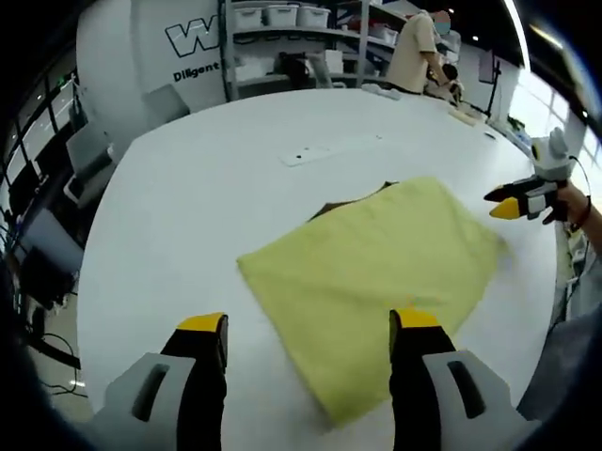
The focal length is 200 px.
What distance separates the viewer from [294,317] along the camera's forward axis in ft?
0.556

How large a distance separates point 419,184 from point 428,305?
214mm

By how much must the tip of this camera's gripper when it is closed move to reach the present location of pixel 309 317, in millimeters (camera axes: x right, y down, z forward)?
(7, 34, 45)

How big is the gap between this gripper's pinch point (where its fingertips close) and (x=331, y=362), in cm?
7.6

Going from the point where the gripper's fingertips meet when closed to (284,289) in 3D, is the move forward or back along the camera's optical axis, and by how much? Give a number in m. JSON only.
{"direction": "forward", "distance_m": 0.063}

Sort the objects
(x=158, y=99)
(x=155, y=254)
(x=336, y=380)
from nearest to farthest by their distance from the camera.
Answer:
(x=336, y=380), (x=155, y=254), (x=158, y=99)

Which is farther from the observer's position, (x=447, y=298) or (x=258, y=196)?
(x=258, y=196)

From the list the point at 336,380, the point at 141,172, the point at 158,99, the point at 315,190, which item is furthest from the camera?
the point at 158,99

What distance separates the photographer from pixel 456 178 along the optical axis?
1.123 feet

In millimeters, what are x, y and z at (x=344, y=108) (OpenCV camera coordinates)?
(134, -399, 586)

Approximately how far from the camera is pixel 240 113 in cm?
56.2

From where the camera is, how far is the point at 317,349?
151mm

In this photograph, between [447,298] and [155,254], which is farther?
[155,254]

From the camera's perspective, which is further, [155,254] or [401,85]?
[401,85]

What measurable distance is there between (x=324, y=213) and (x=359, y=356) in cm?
17.5

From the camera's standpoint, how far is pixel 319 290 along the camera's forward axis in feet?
0.614

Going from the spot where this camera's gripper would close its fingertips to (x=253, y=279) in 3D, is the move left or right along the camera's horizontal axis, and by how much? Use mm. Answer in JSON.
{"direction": "left", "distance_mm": 51}

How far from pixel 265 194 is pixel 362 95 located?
2.736 ft

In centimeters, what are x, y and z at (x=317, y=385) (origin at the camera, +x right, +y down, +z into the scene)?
(1.0, 13.7, 13.0)

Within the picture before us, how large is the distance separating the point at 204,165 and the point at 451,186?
49.8cm

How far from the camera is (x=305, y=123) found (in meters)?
0.475

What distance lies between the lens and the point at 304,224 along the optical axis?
247 mm

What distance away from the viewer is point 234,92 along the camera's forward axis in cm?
141.3

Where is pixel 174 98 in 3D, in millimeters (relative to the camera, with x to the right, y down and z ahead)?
(-1156, -1127, 1205)

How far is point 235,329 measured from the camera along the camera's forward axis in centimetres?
16.4

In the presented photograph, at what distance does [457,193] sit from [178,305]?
1.587ft

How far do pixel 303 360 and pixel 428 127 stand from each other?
2.508 ft
